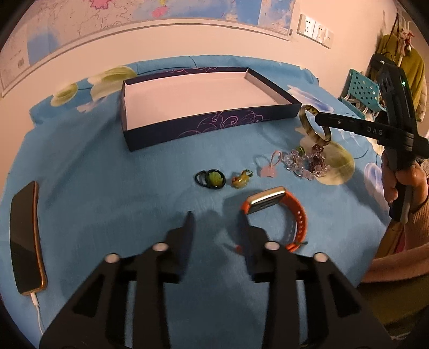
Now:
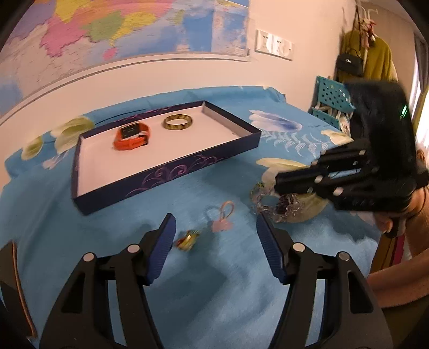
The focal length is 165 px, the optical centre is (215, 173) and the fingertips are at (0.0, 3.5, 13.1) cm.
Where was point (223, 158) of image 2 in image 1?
[267, 119]
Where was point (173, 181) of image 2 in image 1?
[224, 130]
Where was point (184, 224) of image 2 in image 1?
[236, 167]
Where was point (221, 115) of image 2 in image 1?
[263, 83]
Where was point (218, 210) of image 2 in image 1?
[265, 159]
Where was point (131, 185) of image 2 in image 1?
[186, 125]
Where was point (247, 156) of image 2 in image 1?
[287, 122]
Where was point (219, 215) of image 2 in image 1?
[268, 162]
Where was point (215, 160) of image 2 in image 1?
[261, 119]
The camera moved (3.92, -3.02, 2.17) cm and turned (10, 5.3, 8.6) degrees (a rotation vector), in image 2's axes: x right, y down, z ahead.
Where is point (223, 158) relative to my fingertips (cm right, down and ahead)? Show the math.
In image 1: (267, 119)
Lens distortion: too large to triangulate
Depth ≈ 24.6 cm
Right of the camera = (x - centre x) × depth / focal length = (223 - 215) × 24.6 / 165 = 1.2 cm
Down from the camera = (y - centre y) × depth / focal length = (158 - 173) × 24.6 / 165 = -2.2 cm
Offset = (right, down, depth) - fingertips = (1.2, -2.2, 24.6) - (0.0, 3.5, 13.1) = (1.2, -5.7, 11.5) cm
Between the fingers? no
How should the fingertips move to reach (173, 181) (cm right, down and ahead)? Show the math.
In image 1: (224, 130)
Lens distortion: small
Without the rotation = (224, 130) rotated by (-10, -5.3, -8.6) degrees = (204, 160)
Disparity in x = 204 - 173 = 31 px
Pixels from centre = 204 - 215 = -11 px
Depth = (focal length × move right - pixels from centre × move ahead) / disparity = (165 × 3.92 - (-11) × 2.17) / 31 = (646.8 - (-23.87)) / 31 = 670.67 / 31 = 21.6 cm
Right of the camera ≈ -5.7 cm
Down from the camera ≈ 1.1 cm
Offset = (right, down, depth) - fingertips = (-5.7, 1.1, 21.6) - (0.0, 3.5, 13.1) = (-5.7, -2.4, 8.5) cm
Between the fingers? no
